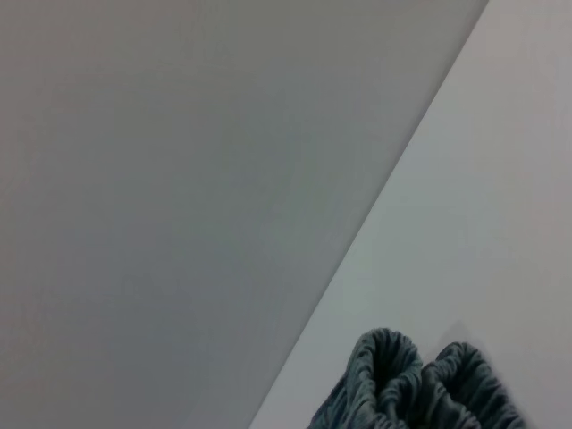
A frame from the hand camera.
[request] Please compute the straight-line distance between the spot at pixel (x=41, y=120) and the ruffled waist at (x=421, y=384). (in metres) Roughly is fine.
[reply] I get 0.25m.
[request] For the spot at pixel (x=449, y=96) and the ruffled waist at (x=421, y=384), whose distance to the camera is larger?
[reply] The spot at pixel (x=449, y=96) sits farther back.
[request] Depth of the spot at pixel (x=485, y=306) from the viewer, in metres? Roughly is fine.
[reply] Looks like 0.25m.
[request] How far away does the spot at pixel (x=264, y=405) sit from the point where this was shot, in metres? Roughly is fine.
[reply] I'd say 0.43m.
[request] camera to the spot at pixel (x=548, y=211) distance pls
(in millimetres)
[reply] About 239mm.
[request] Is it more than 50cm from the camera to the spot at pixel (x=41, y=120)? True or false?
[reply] False
